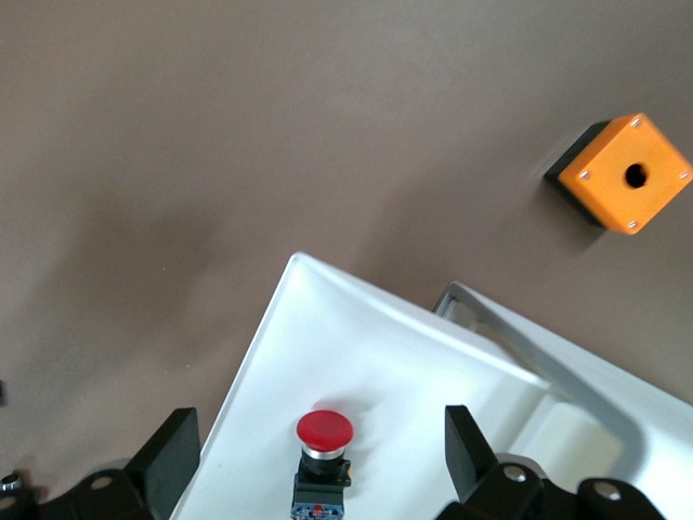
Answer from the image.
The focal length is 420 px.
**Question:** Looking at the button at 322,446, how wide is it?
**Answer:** 3.8cm.

